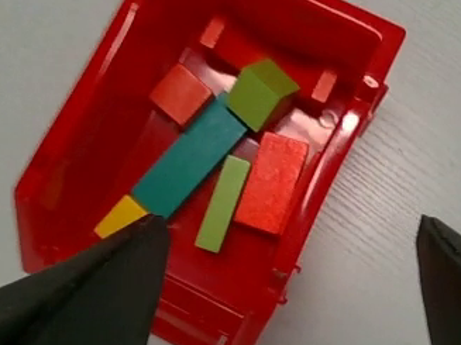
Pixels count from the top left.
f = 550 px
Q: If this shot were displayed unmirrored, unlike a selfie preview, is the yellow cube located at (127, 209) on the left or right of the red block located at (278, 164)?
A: left
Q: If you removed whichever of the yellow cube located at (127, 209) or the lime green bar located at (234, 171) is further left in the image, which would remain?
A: the lime green bar
